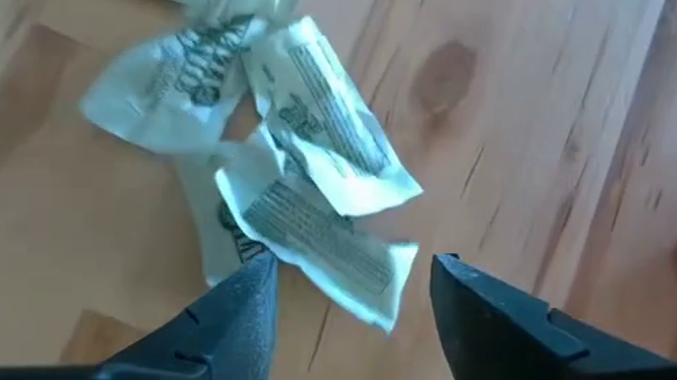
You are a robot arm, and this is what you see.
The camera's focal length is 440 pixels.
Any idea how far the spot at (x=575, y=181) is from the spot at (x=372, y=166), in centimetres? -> About 7.2 cm apart.
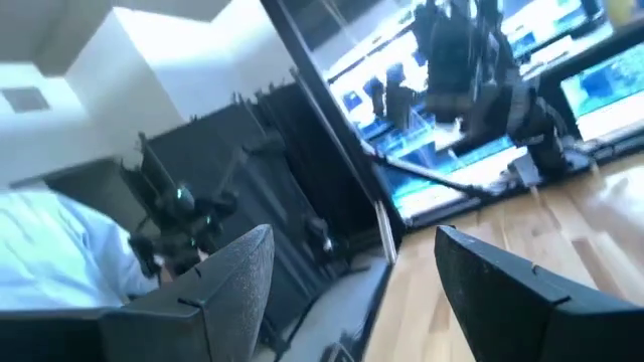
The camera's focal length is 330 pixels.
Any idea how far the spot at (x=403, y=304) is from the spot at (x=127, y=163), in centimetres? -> About 304.7 cm apart.
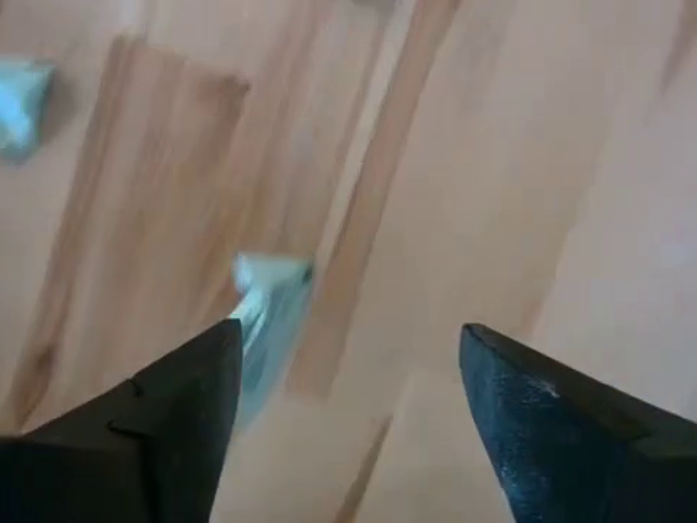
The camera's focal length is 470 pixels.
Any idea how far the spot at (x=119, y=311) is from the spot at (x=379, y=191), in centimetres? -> About 9.7 cm apart.
